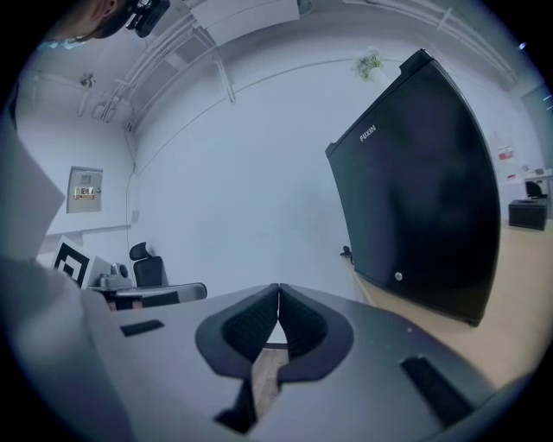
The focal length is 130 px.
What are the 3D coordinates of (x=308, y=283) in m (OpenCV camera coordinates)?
(0.178, 0.388, 0.743)

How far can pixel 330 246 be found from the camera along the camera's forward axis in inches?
27.73

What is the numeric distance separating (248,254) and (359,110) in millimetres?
1200

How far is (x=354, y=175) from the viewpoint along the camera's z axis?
335mm

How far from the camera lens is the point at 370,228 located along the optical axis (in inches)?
12.90

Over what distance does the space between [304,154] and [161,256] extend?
1.647 m

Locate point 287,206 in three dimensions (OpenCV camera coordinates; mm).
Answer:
(49, -79, 753)

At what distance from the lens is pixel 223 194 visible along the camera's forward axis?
851mm

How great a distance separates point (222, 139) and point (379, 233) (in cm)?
108.9

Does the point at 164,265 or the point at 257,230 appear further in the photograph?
the point at 164,265

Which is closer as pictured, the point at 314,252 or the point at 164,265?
the point at 314,252

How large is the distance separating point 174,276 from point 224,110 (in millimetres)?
1596

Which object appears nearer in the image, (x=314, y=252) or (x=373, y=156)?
(x=373, y=156)

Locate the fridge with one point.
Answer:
(422, 185)

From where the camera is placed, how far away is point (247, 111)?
78.8 cm

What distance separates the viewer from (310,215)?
0.724 meters

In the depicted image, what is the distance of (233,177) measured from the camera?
0.828 m

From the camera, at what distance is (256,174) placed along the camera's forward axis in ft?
2.590
